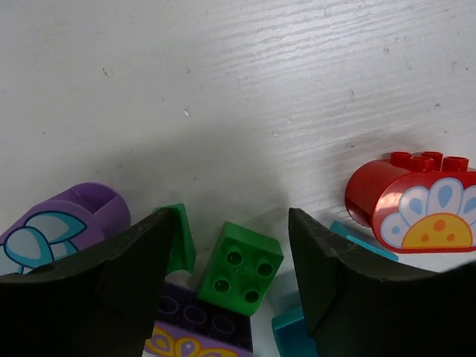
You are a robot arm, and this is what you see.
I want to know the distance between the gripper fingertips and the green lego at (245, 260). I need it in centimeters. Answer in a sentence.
From the fingertips, the distance to the green lego at (245, 260) comes to 2.5 centimeters.
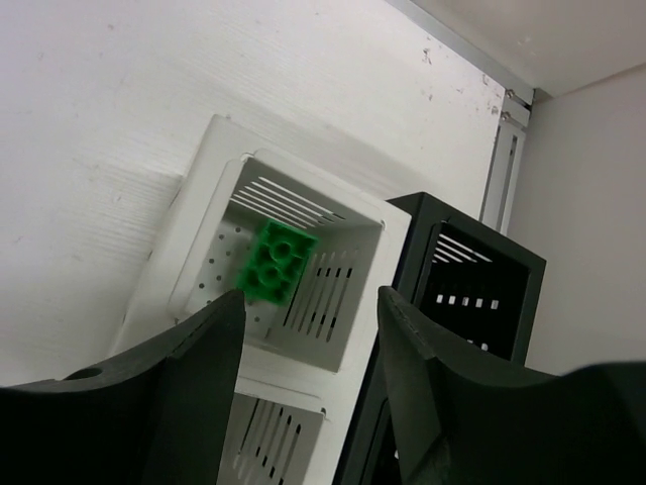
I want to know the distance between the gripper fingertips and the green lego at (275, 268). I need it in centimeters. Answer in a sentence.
From the fingertips, the distance to the green lego at (275, 268) comes to 8.3 centimeters.
